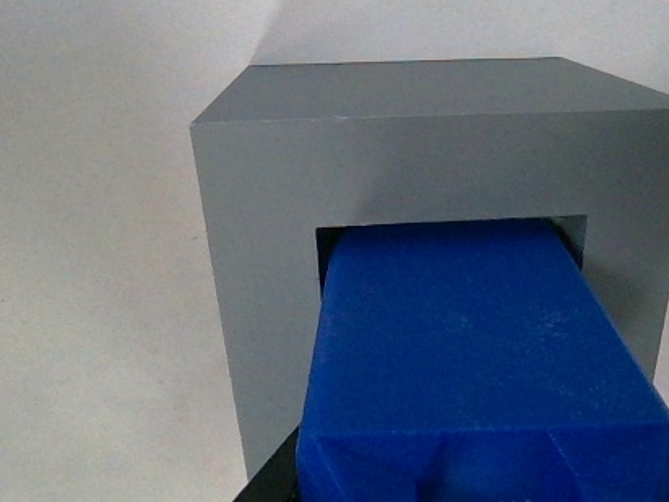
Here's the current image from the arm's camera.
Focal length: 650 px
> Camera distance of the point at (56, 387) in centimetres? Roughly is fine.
22
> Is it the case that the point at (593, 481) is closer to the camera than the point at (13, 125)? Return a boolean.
True
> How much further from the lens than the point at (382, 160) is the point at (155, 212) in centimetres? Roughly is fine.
9
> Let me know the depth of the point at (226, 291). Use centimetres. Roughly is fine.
12
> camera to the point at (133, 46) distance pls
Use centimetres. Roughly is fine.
18
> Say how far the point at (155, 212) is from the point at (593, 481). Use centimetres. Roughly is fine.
16
